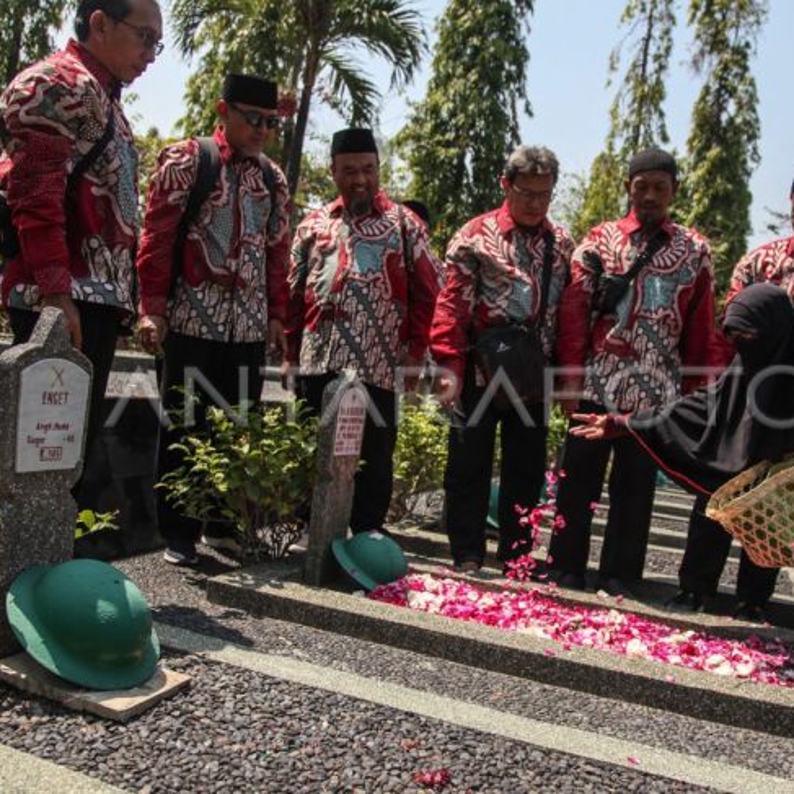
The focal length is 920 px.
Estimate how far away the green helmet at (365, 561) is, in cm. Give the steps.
Edge pixels: (340, 569), (399, 546)
Real span ≈ 26.8 cm
Span in pixels = √((399 - 340)² + (569 - 546)²) = 63 px
Distance from the camera = focal length · real span / span in pixels = 920 · 26.8 / 63 = 391.4 cm
